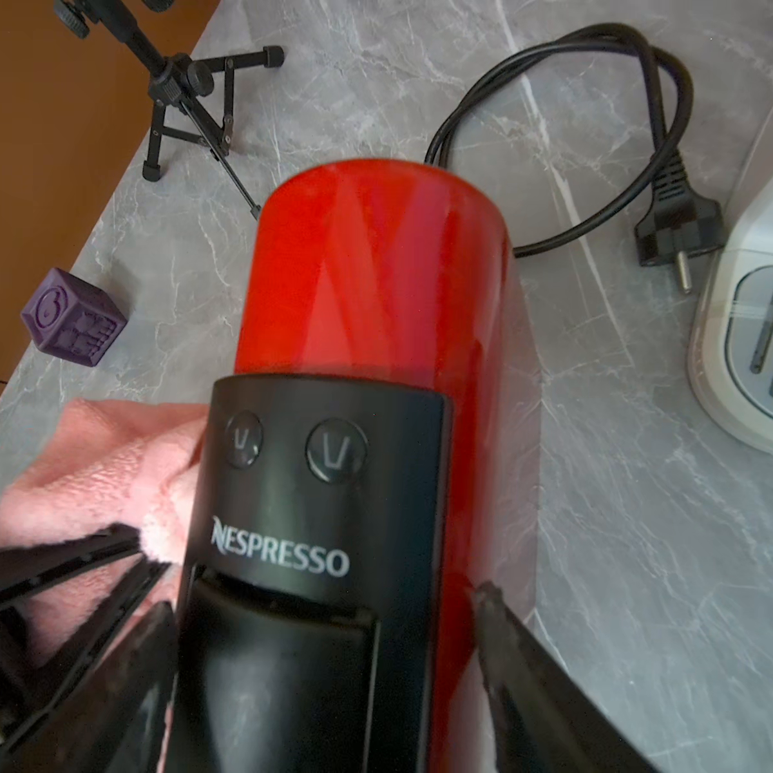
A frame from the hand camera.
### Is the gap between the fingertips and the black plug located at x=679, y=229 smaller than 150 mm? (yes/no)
No

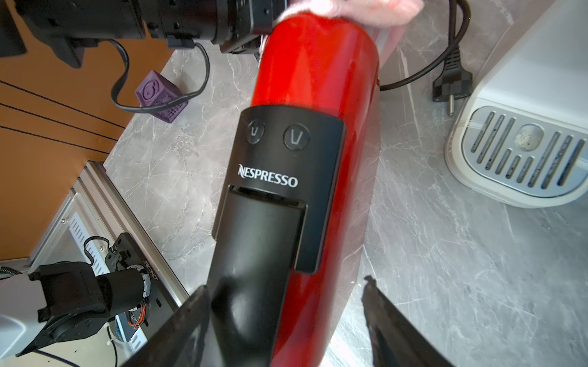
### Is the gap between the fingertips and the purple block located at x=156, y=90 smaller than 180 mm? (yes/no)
No

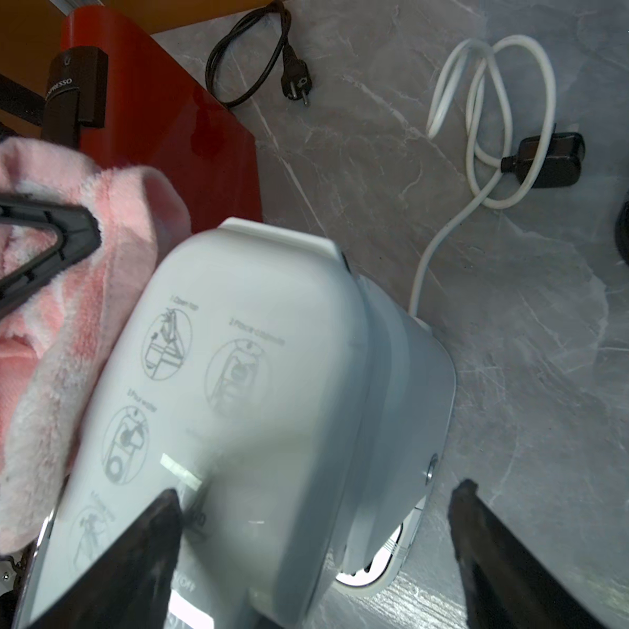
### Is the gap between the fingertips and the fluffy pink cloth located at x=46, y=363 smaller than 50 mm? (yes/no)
No

